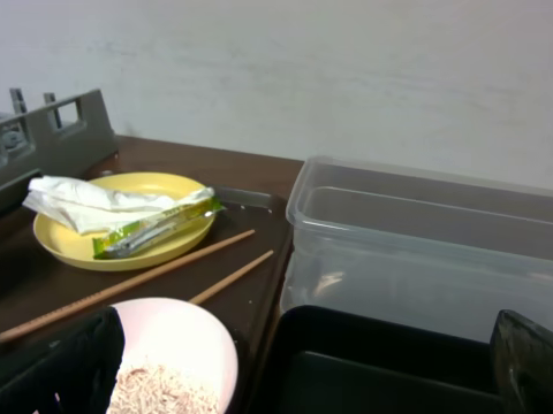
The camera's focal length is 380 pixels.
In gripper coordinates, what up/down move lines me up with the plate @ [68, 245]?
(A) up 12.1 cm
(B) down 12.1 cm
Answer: (B) down 12.1 cm
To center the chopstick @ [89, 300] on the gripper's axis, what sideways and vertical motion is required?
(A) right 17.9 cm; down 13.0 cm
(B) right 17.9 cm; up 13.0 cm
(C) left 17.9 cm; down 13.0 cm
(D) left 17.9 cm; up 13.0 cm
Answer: (C) left 17.9 cm; down 13.0 cm
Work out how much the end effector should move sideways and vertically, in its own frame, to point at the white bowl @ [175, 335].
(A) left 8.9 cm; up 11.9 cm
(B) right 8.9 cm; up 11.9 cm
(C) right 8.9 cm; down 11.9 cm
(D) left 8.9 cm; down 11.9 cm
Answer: (D) left 8.9 cm; down 11.9 cm
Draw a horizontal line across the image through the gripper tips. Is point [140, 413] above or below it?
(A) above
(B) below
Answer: (B) below
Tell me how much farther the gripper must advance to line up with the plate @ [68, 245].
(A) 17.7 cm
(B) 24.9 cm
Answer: (B) 24.9 cm
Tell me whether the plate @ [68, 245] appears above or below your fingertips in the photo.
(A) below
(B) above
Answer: (B) above
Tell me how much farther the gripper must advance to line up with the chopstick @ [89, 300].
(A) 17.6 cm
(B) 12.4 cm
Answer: (A) 17.6 cm
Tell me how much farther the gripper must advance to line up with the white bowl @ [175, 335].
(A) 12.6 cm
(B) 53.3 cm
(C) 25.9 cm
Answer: (A) 12.6 cm
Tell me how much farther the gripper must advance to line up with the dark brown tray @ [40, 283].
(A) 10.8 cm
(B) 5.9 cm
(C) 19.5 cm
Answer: (C) 19.5 cm
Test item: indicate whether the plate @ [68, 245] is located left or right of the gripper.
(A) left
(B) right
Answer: (A) left
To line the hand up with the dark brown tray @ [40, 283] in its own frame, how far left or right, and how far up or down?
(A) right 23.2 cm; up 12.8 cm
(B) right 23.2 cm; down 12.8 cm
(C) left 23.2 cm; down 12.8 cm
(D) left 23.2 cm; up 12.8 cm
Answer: (C) left 23.2 cm; down 12.8 cm
